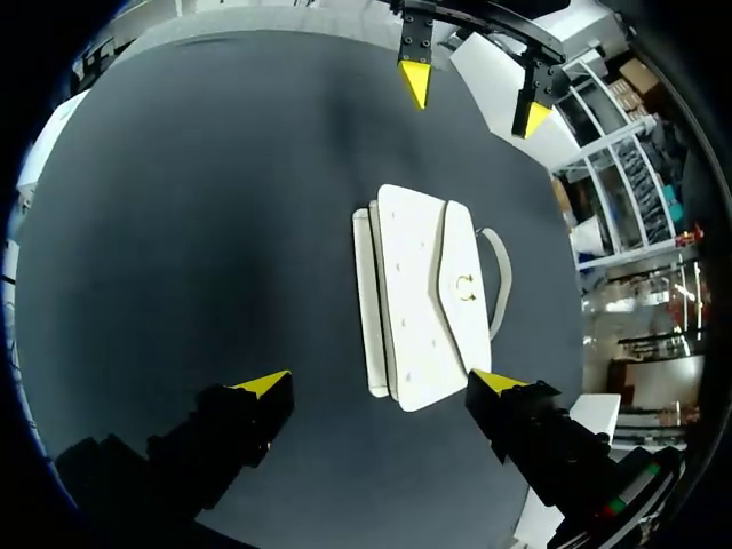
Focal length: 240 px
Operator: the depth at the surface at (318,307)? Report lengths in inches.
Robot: roughly 8.7 in
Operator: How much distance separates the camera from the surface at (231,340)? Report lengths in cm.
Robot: roughly 18.0 cm
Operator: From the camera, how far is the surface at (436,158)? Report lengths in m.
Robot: roughly 0.330 m
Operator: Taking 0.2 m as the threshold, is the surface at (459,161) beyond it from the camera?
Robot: yes
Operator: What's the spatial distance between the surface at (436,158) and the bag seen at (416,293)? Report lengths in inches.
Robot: roughly 9.6 in
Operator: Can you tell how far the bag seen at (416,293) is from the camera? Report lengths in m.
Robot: roughly 0.203 m
